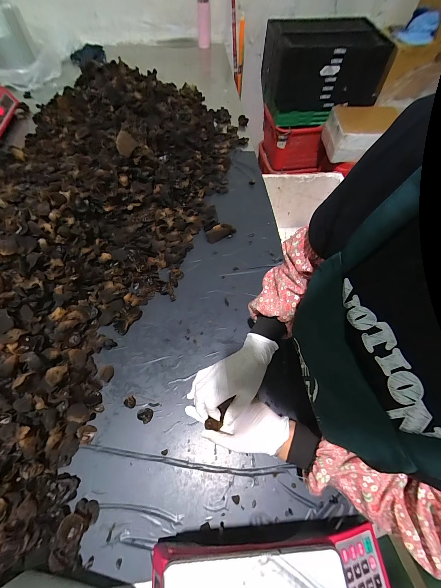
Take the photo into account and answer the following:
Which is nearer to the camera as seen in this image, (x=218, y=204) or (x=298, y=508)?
(x=298, y=508)

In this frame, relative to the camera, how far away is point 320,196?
1178 millimetres

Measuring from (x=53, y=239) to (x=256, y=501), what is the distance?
0.640 meters

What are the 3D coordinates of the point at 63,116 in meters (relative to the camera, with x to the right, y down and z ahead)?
(-0.528, -0.598, 0.829)

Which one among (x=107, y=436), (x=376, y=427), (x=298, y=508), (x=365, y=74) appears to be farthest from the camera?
(x=365, y=74)

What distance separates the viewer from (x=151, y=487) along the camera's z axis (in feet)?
1.404

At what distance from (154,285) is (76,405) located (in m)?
0.297

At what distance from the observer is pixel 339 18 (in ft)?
4.414

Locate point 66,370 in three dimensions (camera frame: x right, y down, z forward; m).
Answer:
(-0.293, 0.145, 0.467)

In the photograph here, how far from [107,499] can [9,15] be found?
1944 millimetres

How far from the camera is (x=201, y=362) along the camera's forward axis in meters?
0.533

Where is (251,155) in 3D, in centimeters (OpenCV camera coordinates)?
(11.5, -51.1, 90.8)

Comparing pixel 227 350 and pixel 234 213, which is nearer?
pixel 227 350

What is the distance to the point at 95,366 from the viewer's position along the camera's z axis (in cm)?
52.6

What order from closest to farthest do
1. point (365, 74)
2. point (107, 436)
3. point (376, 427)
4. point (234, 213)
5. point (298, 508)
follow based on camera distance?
1. point (376, 427)
2. point (298, 508)
3. point (107, 436)
4. point (234, 213)
5. point (365, 74)

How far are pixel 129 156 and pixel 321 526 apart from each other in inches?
34.39

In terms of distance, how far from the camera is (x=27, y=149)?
81.3cm

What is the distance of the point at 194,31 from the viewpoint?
140.5 cm

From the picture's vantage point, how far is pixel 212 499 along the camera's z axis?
0.419m

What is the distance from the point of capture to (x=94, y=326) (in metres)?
0.569

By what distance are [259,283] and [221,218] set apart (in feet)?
0.758

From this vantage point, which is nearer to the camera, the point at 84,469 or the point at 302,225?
the point at 84,469

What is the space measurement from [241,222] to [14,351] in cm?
61.2
